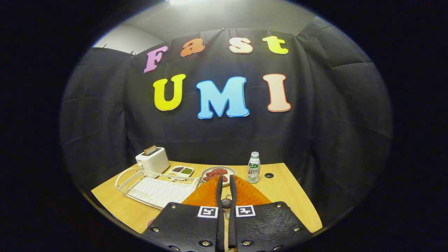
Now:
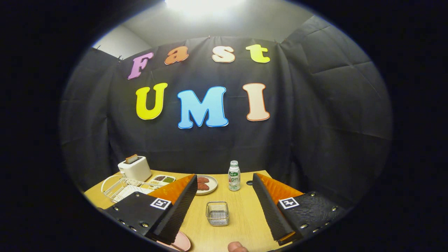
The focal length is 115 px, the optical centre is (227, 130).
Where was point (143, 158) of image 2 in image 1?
[162, 149]
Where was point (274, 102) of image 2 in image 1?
[295, 93]
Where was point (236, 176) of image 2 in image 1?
[255, 168]
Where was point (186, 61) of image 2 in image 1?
[202, 53]
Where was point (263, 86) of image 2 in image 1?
[283, 77]
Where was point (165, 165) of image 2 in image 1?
[183, 156]
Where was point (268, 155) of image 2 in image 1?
[288, 147]
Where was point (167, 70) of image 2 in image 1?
[183, 62]
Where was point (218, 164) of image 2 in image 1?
[238, 155]
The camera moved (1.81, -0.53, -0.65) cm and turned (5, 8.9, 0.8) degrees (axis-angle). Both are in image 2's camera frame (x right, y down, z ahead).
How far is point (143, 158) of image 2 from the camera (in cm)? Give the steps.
Same point in image 1: (162, 149)
Lens distortion: too large to triangulate
Depth by eye ≈ 57.8 cm
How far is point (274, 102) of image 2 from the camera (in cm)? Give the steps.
Same point in image 1: (295, 93)
Lens distortion: too large to triangulate
Depth by eye ≈ 72.9 cm
